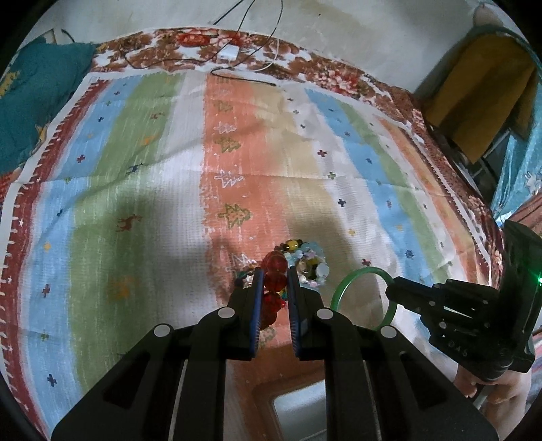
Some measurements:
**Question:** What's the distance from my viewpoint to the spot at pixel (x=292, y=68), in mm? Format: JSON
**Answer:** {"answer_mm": 623}

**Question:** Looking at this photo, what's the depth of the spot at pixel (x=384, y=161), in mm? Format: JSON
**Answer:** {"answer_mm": 494}

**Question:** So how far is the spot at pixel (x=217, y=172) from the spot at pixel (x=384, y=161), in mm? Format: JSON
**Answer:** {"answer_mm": 442}

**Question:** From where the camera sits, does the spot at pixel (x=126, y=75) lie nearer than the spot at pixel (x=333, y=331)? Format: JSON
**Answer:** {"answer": false}

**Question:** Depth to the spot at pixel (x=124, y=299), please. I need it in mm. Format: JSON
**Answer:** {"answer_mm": 170}

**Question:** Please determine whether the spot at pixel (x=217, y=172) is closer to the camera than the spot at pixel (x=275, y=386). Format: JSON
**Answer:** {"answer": false}

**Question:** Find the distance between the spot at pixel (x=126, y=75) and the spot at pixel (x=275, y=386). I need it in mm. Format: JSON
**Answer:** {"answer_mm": 753}

